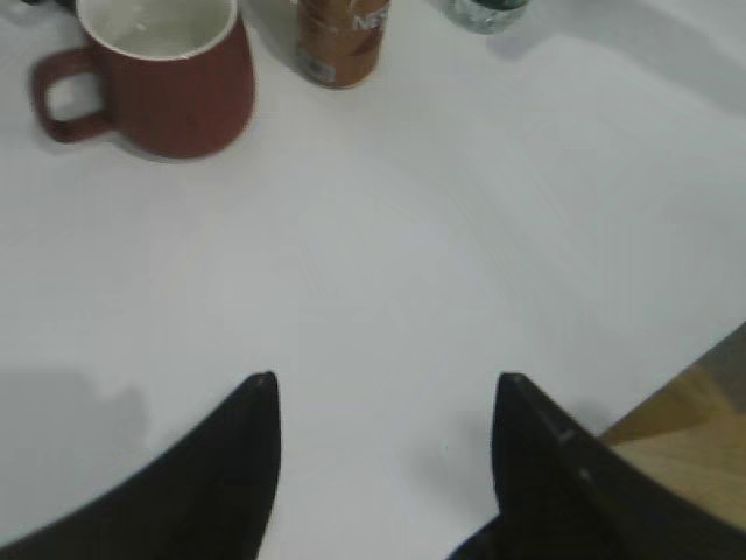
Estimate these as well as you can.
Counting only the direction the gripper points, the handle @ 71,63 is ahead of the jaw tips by 8.4 in.
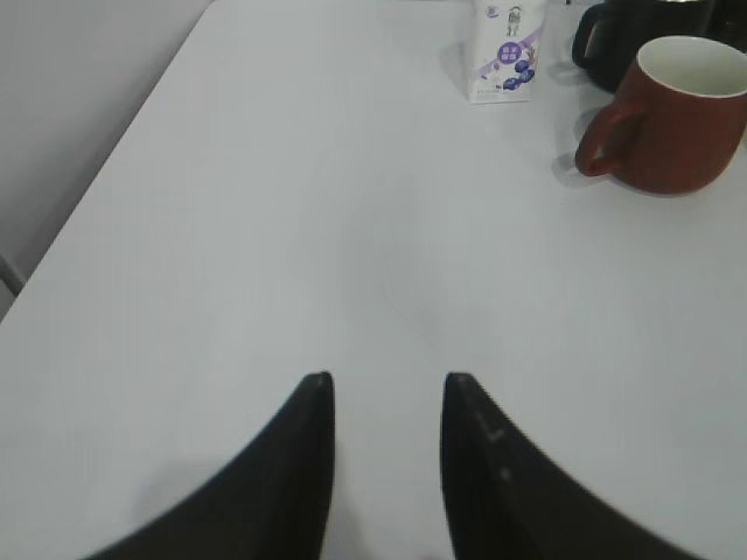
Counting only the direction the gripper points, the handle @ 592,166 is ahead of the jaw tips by 12.3 in.
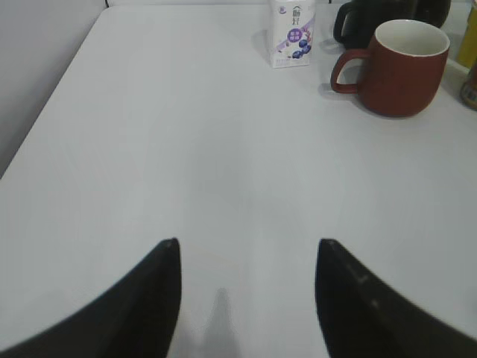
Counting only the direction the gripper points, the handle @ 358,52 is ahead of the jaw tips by 13.1 in.
